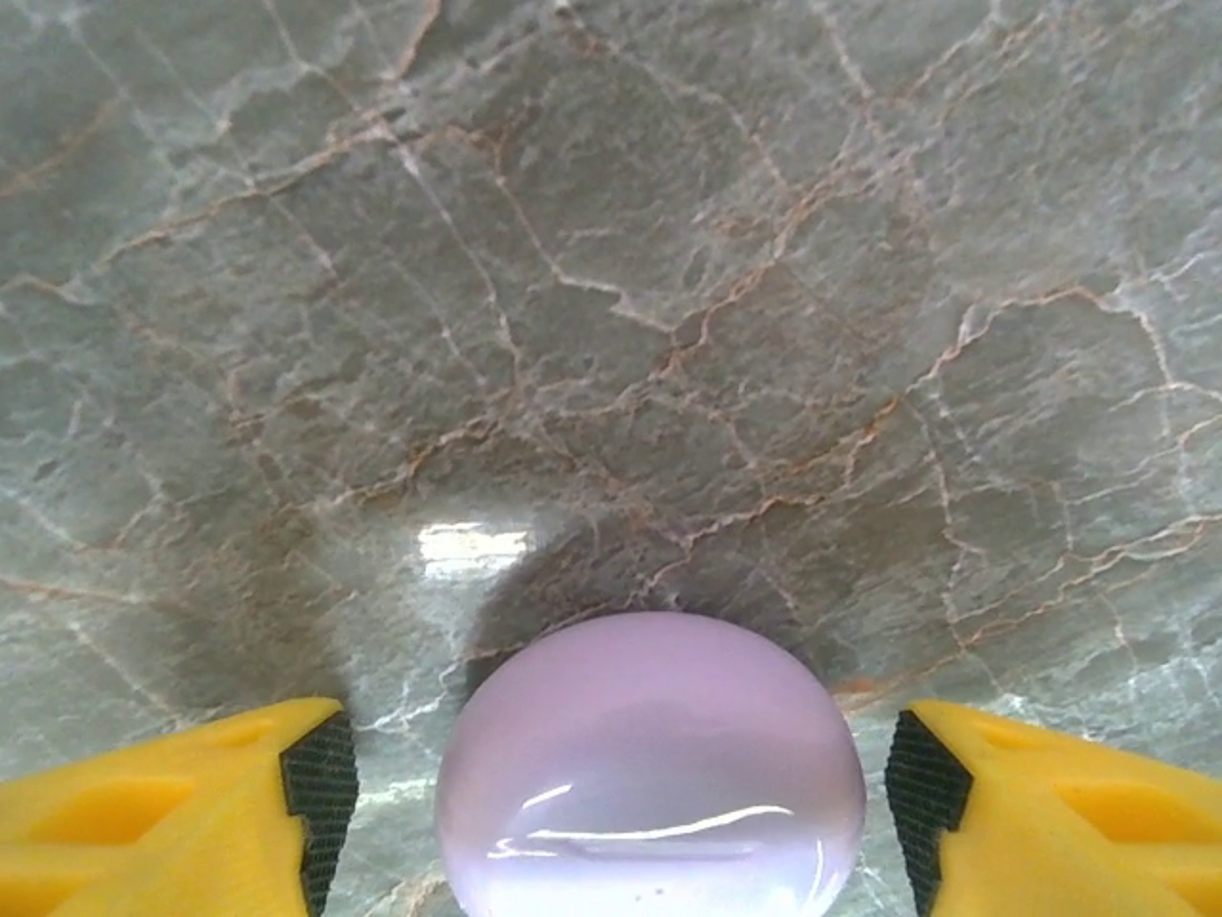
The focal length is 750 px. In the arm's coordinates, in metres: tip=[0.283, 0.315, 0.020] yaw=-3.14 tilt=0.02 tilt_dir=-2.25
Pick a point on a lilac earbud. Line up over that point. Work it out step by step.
Lilac earbud: at (655, 765)
Going straight down, the gripper lands at: (621, 733)
Error right in the picture ~ 0.003 m
Error up in the picture ~ 0.010 m (as if seen from straight overhead; perspective puts the point's pixel below the landing spot)
Picture right, in the arm's axes = (cos(yaw), sin(yaw)) = (cos(-3.14), sin(-3.14)) = (-1.000, -0.002)
Picture up, in the arm's axes = (-sin(yaw), cos(yaw)) = (0.002, -1.000)
Move = error right * picture right + error up * picture up = 0.003 * (-1.000, -0.002) + 0.010 * (0.002, -1.000) = (-0.003, -0.010) m
Goal = tip + move = (0.283, 0.315) + (-0.003, -0.010) = (0.280, 0.305) m
Length of the move = sqrt((-0.003)**2 + (-0.010)**2) = 0.010 m
Lined up before the move (within 0.02 m)? 0.010 < 0.02, so yes
